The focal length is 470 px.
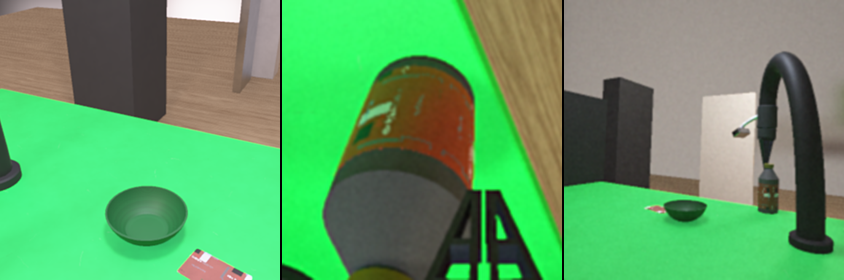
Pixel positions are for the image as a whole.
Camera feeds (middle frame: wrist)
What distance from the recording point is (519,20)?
897 mm

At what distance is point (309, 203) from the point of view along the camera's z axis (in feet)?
1.168

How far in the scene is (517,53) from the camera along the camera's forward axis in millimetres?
940

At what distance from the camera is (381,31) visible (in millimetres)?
269

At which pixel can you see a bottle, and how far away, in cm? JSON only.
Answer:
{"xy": [400, 188], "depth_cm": 18.4}

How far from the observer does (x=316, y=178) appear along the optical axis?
0.340 m

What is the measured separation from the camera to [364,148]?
20.4 cm

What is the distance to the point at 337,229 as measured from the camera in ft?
0.622
